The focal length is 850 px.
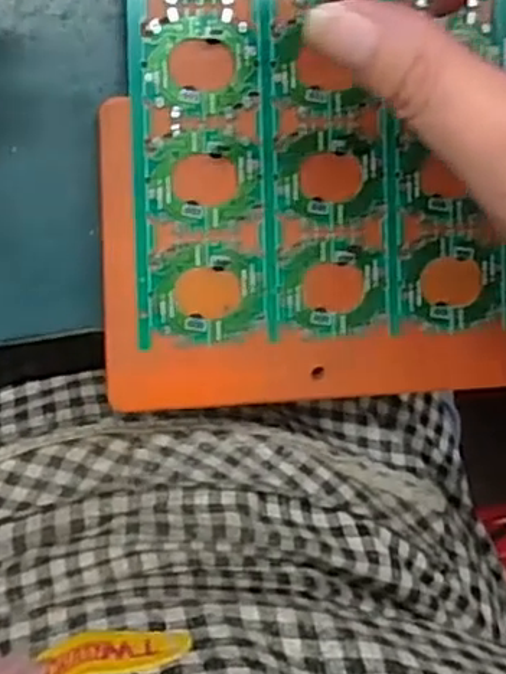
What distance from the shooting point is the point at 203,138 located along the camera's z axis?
249mm

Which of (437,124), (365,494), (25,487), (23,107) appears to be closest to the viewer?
(437,124)

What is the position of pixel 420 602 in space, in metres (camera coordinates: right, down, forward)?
(0.061, 0.097, 0.329)

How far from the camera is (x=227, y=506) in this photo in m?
0.308

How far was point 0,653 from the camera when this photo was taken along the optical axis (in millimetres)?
217

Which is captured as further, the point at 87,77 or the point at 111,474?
the point at 111,474

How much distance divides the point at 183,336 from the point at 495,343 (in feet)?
0.333

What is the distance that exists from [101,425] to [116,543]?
1.77 inches

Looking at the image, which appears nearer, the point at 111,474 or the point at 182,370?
the point at 182,370

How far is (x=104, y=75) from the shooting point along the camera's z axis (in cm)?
25.5

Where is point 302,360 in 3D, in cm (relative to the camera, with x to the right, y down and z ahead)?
(1.5, 0.7, 26.7)

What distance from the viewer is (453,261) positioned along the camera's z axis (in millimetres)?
271

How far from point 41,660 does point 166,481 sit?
10.0cm

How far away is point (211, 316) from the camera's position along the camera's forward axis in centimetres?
25.7

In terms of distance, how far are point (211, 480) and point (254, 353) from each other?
6.6 centimetres

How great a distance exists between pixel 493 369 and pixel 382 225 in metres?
0.060

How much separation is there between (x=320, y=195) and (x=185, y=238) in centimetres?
4.4

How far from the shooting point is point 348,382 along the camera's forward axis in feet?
0.891

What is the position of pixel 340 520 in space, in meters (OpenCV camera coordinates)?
(0.032, 0.067, 0.326)

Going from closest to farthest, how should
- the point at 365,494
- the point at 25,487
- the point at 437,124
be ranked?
the point at 437,124 < the point at 25,487 < the point at 365,494

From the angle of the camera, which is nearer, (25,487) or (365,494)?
(25,487)

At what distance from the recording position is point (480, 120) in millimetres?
173

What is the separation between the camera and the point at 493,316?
0.279 meters
